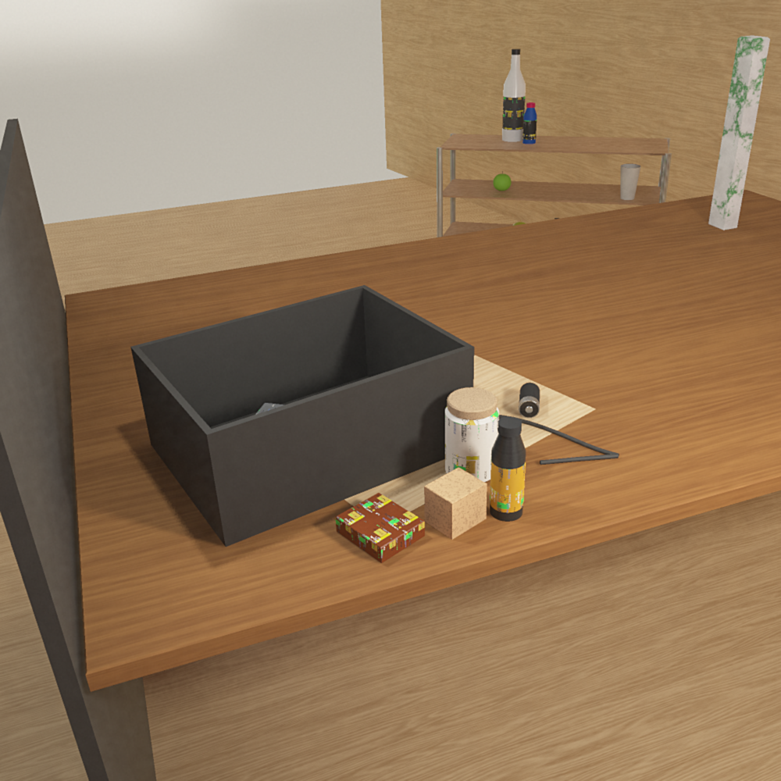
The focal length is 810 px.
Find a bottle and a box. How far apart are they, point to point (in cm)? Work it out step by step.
Bottle: pixel (508, 471), depth ≈ 103.5 cm
Box: pixel (455, 503), depth ≈ 102.1 cm
Gap across the image ≈ 7.8 cm
Depth gap = 103.5 − 102.1 = 1.4 cm
Total distance = √(gap across the image² + depth gap²) = √(7.8² + 1.4²) = 7.9 cm
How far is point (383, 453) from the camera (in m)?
1.134
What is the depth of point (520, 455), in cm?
102.9
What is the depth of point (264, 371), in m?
1.320
